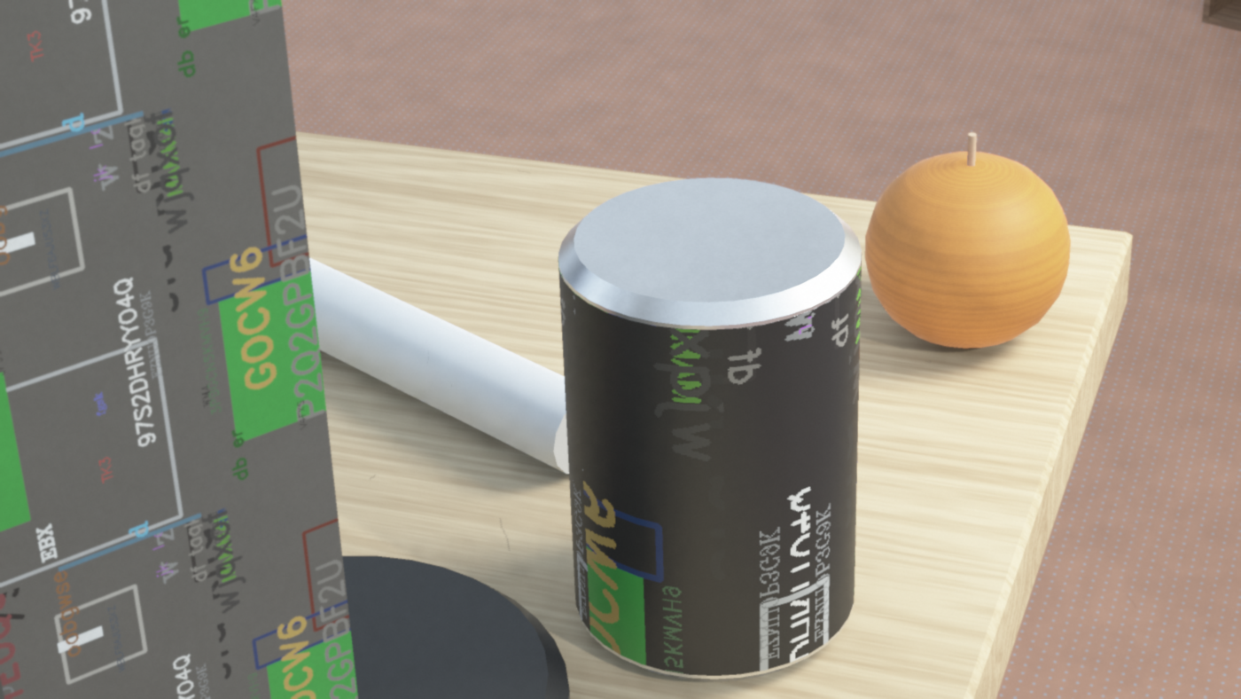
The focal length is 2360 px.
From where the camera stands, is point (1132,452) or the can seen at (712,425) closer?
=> the can seen at (712,425)
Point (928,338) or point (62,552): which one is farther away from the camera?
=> point (928,338)
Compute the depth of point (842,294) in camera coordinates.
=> 56.0 centimeters
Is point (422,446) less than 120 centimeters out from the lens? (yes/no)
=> yes
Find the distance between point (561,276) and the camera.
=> 57.1 centimeters
